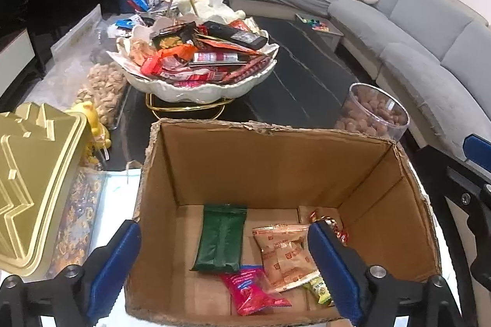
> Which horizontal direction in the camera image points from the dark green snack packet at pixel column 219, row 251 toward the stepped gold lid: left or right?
left
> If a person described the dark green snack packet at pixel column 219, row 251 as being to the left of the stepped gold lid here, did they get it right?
no
